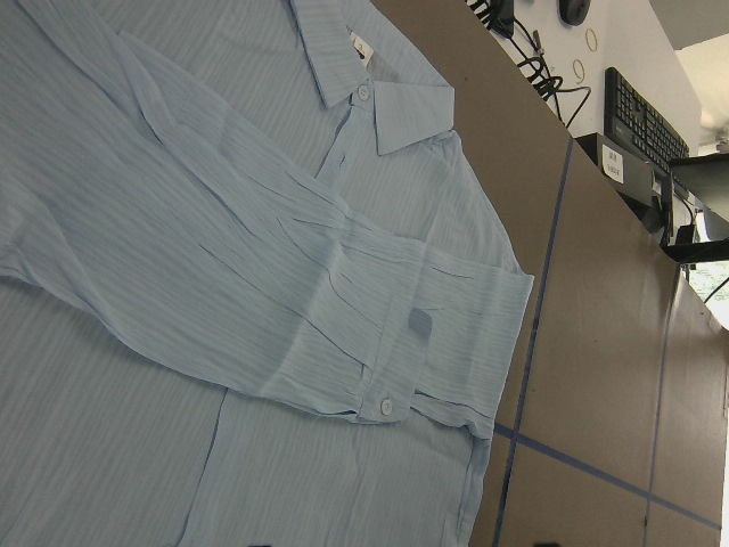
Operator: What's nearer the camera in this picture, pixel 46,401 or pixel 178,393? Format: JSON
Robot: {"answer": "pixel 46,401"}
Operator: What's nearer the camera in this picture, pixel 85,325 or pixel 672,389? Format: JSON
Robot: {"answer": "pixel 85,325"}
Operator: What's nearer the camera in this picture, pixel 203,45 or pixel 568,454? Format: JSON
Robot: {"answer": "pixel 203,45"}
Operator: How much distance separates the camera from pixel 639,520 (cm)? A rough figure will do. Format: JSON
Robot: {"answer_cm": 79}
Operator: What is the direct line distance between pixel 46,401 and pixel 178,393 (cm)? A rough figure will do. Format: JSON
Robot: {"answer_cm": 7}
